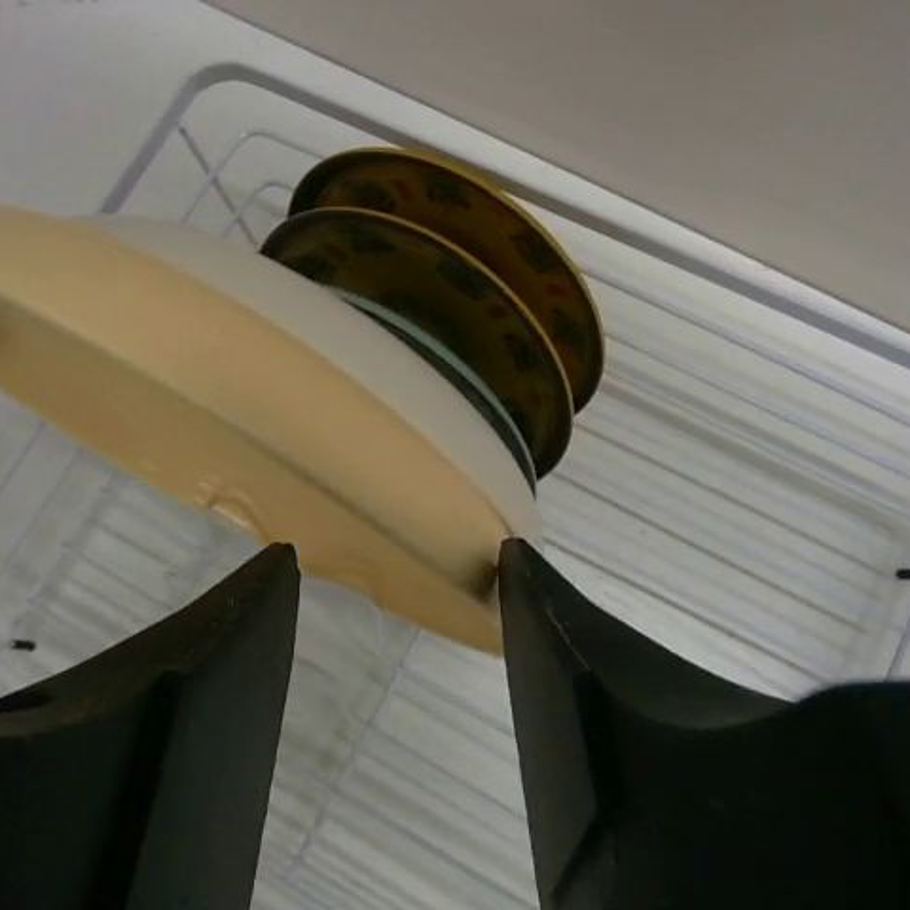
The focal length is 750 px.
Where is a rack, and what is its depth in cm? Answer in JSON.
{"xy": [789, 493], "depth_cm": 36.1}
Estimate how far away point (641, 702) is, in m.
0.068
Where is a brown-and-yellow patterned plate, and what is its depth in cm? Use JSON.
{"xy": [372, 254], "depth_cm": 26.4}
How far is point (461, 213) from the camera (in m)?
0.267
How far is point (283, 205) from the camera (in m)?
0.418
